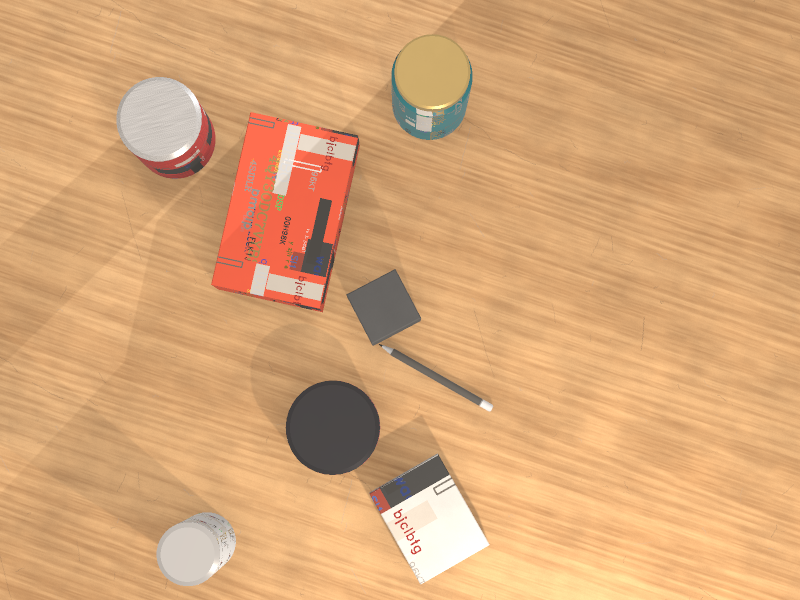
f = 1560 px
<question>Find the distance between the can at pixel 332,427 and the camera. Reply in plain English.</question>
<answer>The z-distance from the camera to the can at pixel 332,427 is 4.6 ft.</answer>
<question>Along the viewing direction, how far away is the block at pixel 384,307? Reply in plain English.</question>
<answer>The distance between the lens and the block at pixel 384,307 is 4.6 ft.</answer>
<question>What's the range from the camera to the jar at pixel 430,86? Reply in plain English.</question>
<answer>The camera's distance to the jar at pixel 430,86 comes out to 4.3 ft.</answer>
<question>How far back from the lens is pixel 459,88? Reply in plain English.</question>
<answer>The distance between the lens and pixel 459,88 is 4.3 ft.</answer>
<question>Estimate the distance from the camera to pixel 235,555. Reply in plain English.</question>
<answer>Pixel 235,555 has a depth from the camera of 4.7 ft.</answer>
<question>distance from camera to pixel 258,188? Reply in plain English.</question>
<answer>The camera is separated from pixel 258,188 by 4.6 ft.</answer>
